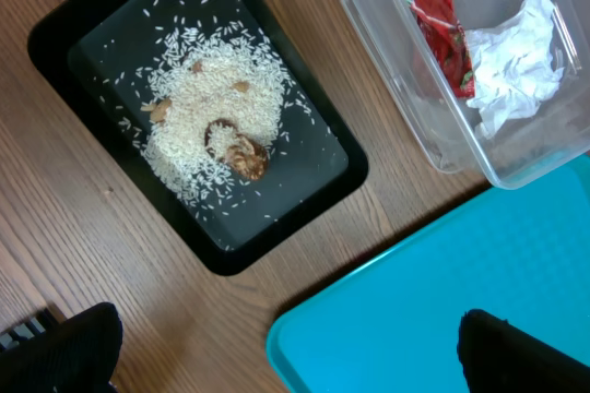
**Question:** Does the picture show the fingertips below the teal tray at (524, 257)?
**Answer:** yes

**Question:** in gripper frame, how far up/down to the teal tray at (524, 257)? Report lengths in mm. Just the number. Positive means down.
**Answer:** 168

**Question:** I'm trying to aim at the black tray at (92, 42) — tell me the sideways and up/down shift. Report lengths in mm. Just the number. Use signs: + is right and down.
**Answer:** (-183, -59)

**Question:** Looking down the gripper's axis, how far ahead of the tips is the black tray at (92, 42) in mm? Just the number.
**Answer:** 279

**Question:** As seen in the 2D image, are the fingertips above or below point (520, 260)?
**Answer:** below

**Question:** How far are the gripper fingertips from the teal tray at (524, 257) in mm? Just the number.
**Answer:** 412

